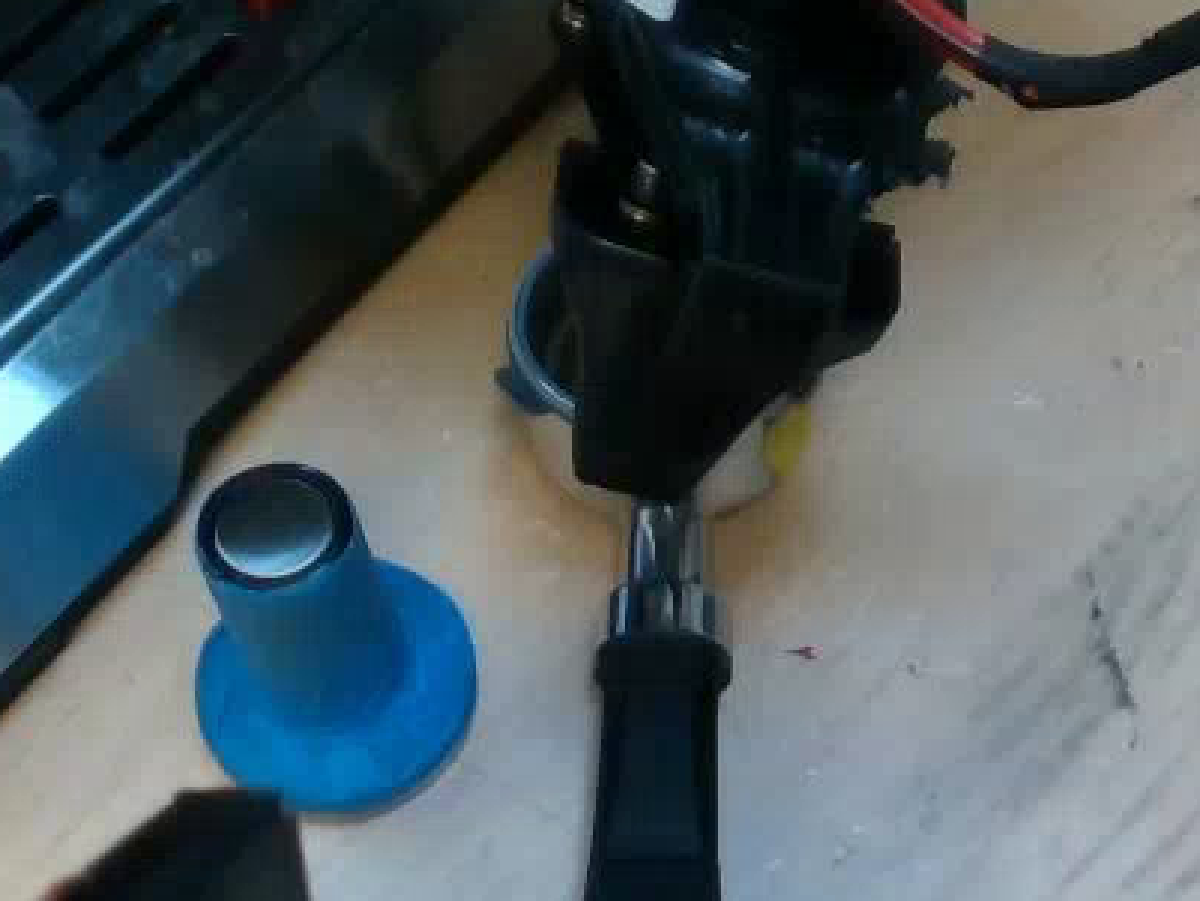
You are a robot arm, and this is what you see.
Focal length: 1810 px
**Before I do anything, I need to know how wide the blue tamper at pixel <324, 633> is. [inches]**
Probably around 1.9 inches.

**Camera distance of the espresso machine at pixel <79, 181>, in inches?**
Roughly 13.2 inches.

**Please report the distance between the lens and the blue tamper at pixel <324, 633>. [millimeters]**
About 298 millimeters from the camera.

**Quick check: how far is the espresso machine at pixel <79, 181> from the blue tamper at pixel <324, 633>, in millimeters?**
roughly 103 millimeters

